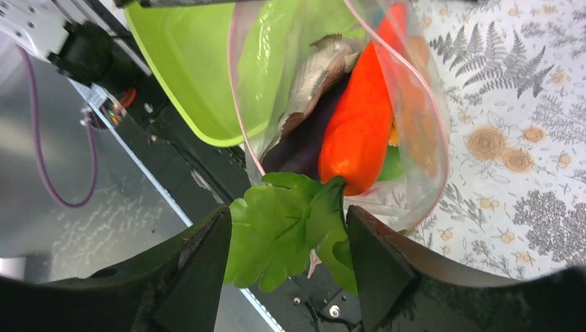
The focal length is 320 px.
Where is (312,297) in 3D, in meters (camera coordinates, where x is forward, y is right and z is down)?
(0.433, 0.026, 0.178)

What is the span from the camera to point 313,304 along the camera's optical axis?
43.1cm

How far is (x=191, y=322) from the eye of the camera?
90 millimetres

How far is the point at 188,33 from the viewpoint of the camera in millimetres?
571

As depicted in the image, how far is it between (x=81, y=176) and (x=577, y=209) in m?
0.745

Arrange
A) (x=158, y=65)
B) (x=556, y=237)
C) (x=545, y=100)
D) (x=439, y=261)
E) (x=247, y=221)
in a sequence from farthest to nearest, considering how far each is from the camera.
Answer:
(x=158, y=65), (x=545, y=100), (x=556, y=237), (x=247, y=221), (x=439, y=261)

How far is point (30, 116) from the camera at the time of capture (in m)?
0.628

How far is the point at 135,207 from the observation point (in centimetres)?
53.1

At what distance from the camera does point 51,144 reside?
23.72 inches

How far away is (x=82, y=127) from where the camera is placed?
1.939ft

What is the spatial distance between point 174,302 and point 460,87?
46.7 centimetres

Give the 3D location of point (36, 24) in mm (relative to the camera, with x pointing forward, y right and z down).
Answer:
(404, -326, -180)

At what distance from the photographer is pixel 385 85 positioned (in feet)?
0.726

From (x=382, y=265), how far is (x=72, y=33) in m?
0.522

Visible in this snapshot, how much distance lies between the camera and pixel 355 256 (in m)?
0.129

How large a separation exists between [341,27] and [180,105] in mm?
283

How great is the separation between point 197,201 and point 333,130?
13.67 inches

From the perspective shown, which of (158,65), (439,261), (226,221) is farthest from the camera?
(158,65)

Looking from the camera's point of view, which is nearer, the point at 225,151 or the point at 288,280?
the point at 288,280

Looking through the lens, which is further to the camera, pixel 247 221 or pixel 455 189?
pixel 455 189

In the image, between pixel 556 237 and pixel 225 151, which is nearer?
pixel 556 237

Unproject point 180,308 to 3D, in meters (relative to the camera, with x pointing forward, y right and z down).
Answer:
(0.082, -0.029, 0.037)

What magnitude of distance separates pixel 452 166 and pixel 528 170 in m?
0.088
